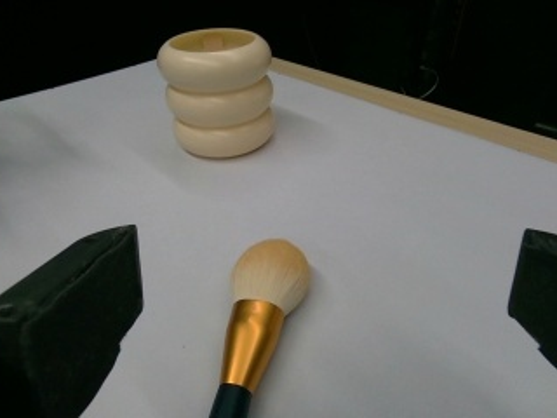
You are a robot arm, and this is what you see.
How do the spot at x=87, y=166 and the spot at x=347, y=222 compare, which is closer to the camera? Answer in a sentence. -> In this photo, of the spot at x=87, y=166 and the spot at x=347, y=222, the one closer to the camera is the spot at x=347, y=222.
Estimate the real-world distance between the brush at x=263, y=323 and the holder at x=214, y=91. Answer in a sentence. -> The distance of the brush at x=263, y=323 from the holder at x=214, y=91 is about 0.211 metres.
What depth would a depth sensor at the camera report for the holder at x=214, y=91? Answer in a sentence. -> The holder at x=214, y=91 appears at a camera distance of 0.327 metres.
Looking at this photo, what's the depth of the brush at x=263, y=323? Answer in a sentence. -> The camera is separated from the brush at x=263, y=323 by 0.200 metres.
